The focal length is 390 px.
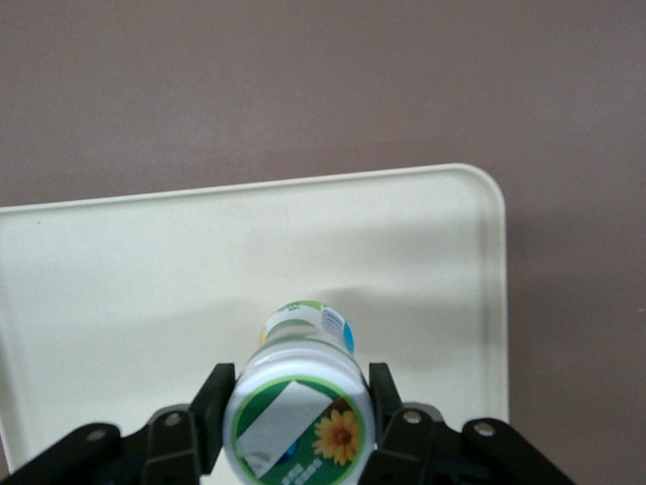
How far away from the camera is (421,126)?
26.7cm

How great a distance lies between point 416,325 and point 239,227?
5.82 inches

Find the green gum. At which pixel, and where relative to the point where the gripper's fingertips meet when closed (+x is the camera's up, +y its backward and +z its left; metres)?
(299,403), offset (-0.001, 0.024, 0.000)

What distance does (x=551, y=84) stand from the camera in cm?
26.1

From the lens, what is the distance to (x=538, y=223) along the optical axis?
0.905 ft

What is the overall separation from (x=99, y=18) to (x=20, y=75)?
0.07 meters

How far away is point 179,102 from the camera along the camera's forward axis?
26.7 cm

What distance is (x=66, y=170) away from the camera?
27.6 centimetres

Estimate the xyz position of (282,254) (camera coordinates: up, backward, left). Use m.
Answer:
(-0.008, -0.282, 0.033)

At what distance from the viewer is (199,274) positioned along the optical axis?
11.22 inches

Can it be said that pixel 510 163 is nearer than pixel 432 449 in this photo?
No

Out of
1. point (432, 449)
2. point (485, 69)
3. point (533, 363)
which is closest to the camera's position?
point (432, 449)

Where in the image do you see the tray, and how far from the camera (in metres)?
(151, 273), 0.285 metres

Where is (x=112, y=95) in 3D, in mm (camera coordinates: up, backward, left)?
(102, -268, 149)

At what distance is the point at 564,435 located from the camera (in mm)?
302

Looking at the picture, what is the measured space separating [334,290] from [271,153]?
4.25 inches

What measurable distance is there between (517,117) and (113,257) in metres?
0.30

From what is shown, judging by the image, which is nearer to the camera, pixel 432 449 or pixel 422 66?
pixel 432 449

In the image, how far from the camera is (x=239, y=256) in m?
0.28
